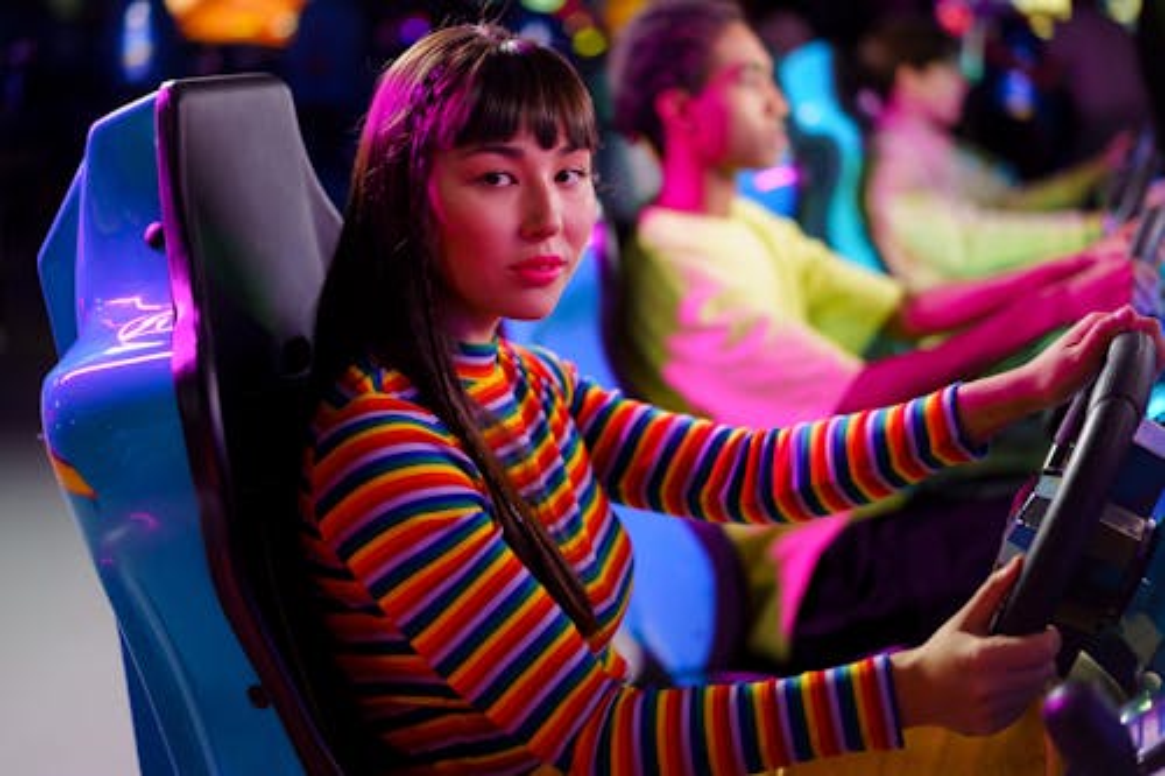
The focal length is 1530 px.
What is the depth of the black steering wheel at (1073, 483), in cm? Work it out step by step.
Edge pixels: (1145, 334), (1000, 634)
True span ≈ 20.5 cm
Apparent span = √((1145 - 1000)² + (634 - 334)²) = 333 px
Depth = focal length · true span / apparent span = 1530 · 20.5 / 333 = 94.2 cm
